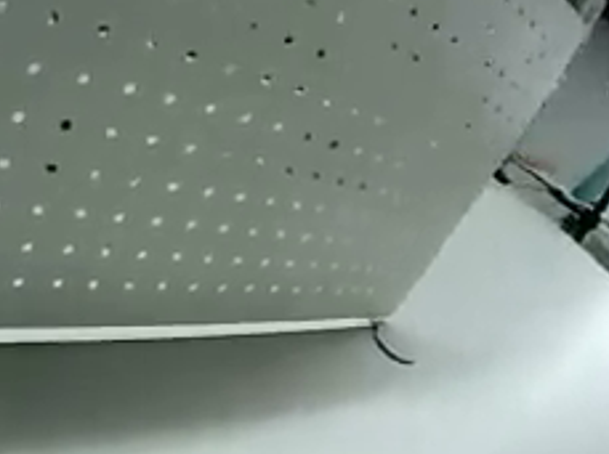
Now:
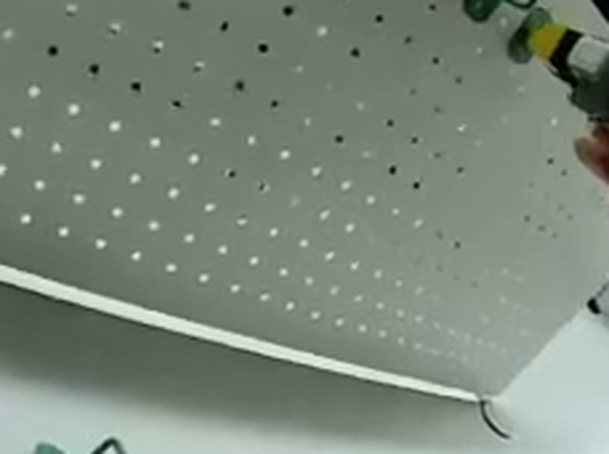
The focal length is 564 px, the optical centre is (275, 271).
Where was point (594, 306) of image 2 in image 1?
[501, 177]
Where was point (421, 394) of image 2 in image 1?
[304, 335]
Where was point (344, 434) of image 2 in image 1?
[192, 418]
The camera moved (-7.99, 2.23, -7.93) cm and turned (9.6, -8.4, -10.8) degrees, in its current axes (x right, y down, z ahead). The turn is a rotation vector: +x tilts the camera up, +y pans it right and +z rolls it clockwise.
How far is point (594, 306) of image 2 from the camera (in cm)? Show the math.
In image 1: (501, 177)
Lens distortion: too large to triangulate
Depth by eye ≈ 192.0 cm
